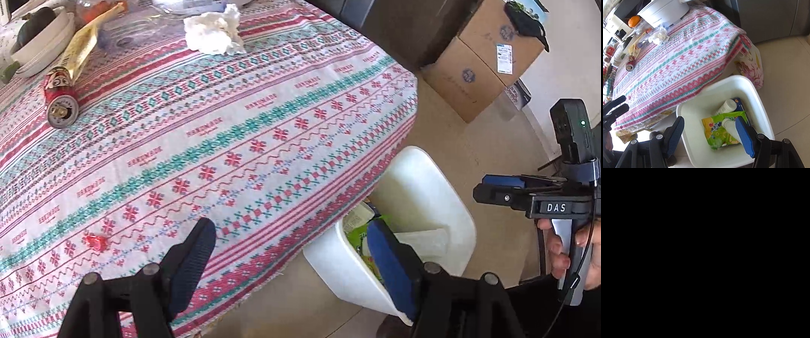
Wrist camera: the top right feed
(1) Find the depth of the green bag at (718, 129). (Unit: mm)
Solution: 325 millimetres
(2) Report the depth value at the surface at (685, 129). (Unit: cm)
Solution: 24.1 centimetres
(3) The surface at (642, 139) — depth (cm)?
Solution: 56.0 centimetres
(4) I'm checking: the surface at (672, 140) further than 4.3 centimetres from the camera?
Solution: yes
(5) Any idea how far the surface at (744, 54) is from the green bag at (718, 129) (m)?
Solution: 0.272 metres
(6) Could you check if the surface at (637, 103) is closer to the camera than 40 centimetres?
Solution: yes
